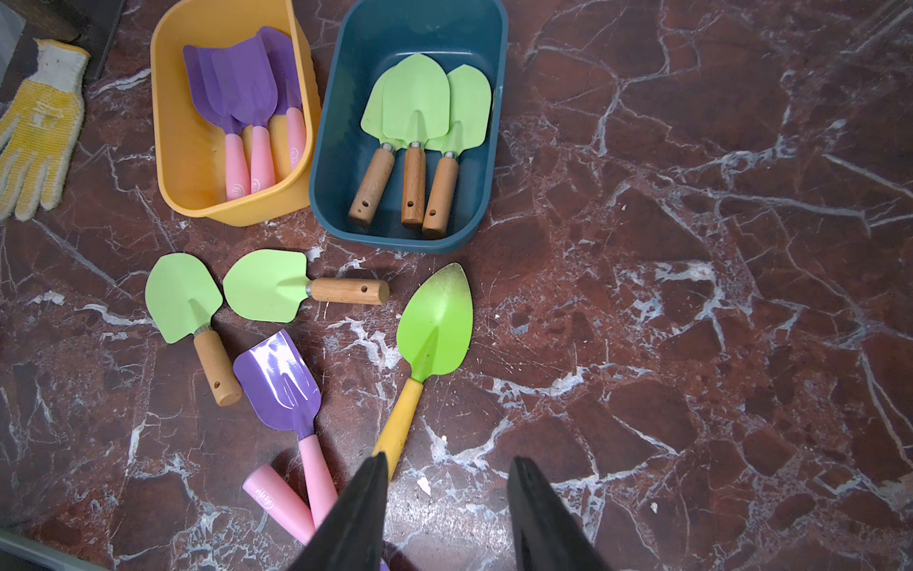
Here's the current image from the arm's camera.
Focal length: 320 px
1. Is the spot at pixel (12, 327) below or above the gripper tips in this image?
Above
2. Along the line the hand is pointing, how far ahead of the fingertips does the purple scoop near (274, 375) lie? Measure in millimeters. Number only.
187
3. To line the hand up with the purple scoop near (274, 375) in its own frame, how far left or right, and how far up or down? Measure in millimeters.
left 174 / down 129
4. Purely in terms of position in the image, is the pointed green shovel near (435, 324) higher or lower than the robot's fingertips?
Higher
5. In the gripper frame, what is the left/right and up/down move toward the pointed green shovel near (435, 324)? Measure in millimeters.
left 13 / down 86
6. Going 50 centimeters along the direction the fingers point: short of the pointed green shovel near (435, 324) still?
Nope
